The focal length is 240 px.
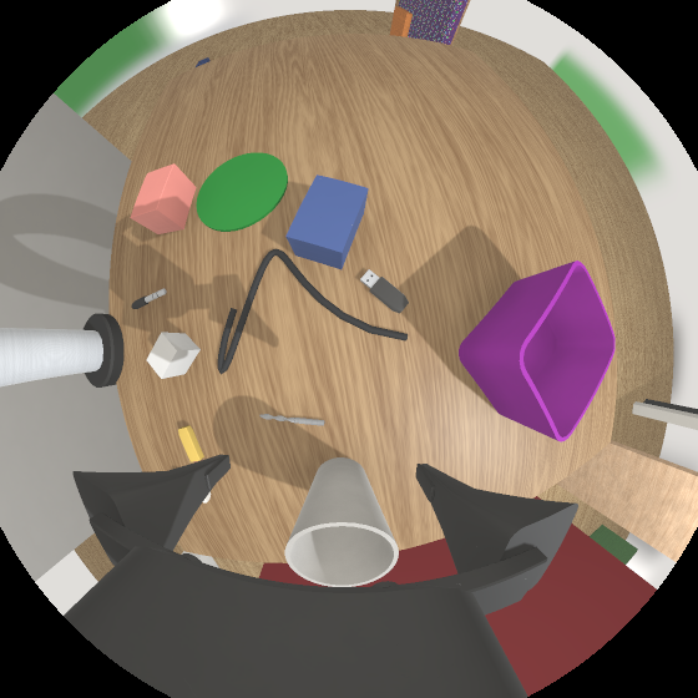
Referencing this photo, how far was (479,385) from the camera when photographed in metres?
0.208

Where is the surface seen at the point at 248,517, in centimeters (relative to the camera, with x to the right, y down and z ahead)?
(-11.0, 18.5, 20.6)

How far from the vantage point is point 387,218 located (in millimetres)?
204

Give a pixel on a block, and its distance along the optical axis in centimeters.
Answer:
(172, 354), 16.3 centimeters

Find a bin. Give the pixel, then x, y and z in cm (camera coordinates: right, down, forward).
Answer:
(551,354), at (23.1, 0.6, 21.0)

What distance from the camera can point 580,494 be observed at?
29.71 inches

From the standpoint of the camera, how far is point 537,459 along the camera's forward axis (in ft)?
0.710

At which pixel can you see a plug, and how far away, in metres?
(385,292), 0.197 metres

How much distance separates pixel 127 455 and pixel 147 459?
1.068ft

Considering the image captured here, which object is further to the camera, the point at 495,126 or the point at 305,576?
the point at 495,126

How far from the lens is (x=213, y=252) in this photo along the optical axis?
7.82 inches

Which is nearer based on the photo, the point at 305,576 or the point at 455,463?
the point at 305,576

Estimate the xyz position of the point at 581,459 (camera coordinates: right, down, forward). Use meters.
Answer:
(0.354, 0.168, 0.221)

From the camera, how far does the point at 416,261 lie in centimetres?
20.5

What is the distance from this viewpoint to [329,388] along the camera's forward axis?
20.6 centimetres

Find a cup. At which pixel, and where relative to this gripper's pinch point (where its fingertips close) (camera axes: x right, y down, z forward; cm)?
(342, 545), offset (0.7, 9.9, 5.0)

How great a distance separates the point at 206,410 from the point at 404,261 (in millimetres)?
233

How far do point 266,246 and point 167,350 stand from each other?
0.416 feet

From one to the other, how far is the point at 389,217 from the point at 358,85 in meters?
0.249

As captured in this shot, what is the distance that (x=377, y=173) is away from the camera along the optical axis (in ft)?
0.663
